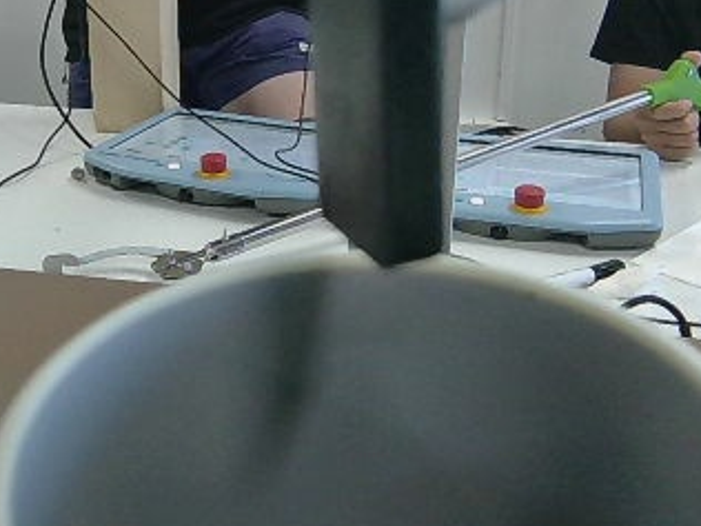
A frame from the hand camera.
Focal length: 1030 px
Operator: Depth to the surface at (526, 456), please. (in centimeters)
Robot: Approx. 14.6cm
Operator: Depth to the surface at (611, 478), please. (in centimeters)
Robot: Approx. 13.7cm
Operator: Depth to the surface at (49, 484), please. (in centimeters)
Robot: Approx. 12.2cm
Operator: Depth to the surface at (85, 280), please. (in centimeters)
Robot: Approx. 68.8cm
